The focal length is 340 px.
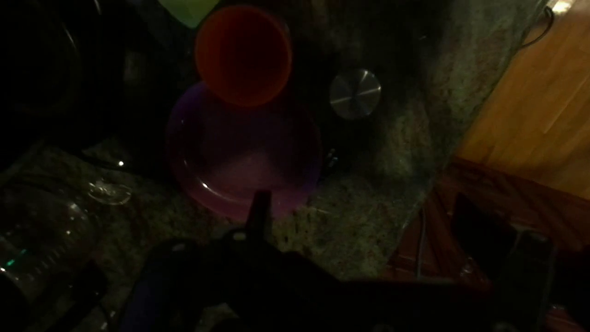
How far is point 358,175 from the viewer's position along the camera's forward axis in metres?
0.431

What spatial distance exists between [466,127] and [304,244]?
26.6 centimetres

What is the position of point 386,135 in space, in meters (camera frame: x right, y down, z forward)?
(0.106, -0.038, 0.401)

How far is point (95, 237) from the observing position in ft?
1.704

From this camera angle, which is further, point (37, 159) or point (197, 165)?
point (37, 159)

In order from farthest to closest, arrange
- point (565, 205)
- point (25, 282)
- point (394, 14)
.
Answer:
point (565, 205) > point (25, 282) > point (394, 14)

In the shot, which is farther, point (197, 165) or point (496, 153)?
point (496, 153)

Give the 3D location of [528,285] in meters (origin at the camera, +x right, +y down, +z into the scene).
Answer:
(0.058, 0.030, 0.086)

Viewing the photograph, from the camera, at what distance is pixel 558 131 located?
1325 millimetres

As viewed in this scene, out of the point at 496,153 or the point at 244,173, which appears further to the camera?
the point at 496,153

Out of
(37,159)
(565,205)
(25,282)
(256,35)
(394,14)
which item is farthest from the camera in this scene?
(565,205)

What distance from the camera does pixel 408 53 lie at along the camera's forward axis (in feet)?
1.159

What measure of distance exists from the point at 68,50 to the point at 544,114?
1.521 meters

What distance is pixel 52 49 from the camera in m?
0.359

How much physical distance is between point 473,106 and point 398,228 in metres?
0.186

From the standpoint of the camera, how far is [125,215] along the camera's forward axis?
1.666ft

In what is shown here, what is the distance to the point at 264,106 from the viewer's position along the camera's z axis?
0.300 meters

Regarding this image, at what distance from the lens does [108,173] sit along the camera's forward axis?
473mm

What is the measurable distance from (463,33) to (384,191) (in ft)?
0.656

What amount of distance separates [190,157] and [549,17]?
1307mm

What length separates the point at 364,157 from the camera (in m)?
0.418

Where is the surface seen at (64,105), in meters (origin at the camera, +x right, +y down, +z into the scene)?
(-0.267, -0.071, 0.389)

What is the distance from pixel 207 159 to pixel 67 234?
244mm
